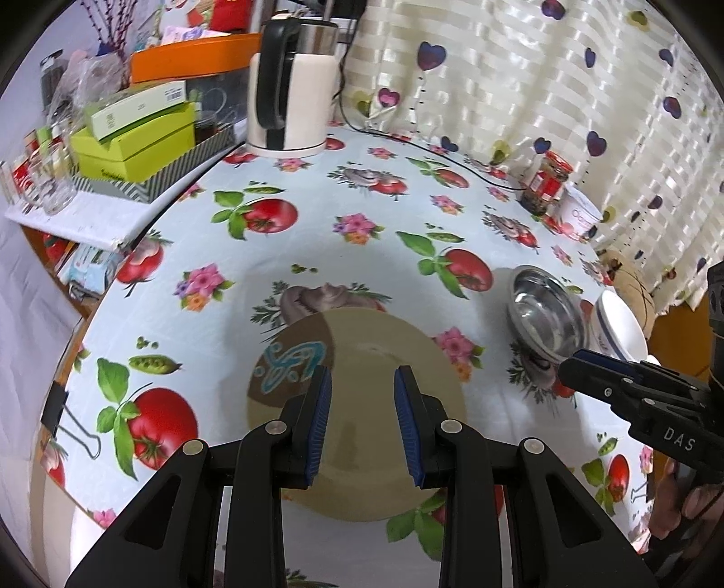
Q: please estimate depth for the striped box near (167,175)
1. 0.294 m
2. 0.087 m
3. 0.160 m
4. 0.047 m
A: 1
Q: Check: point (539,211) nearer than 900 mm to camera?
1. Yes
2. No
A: 1
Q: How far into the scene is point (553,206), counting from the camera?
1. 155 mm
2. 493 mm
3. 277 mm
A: 2
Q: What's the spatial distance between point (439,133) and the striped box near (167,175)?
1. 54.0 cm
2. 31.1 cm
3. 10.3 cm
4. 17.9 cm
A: 1
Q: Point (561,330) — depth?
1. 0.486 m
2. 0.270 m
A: 2
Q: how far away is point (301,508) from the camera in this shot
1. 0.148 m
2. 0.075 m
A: 1
